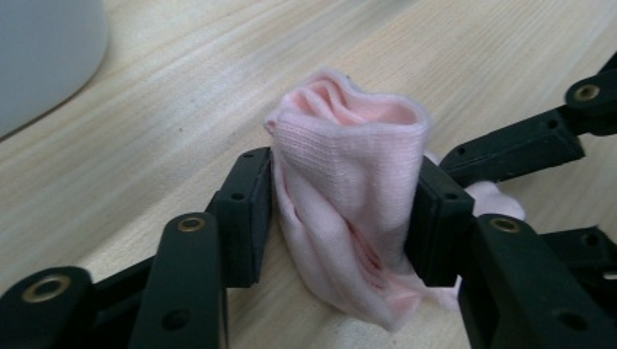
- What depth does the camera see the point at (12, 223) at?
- 89 millimetres.
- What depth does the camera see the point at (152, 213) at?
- 100 millimetres.
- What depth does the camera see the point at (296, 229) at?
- 90 millimetres.
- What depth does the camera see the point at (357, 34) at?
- 140 millimetres.
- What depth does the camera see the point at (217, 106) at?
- 114 millimetres.
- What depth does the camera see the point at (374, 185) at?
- 79 millimetres.
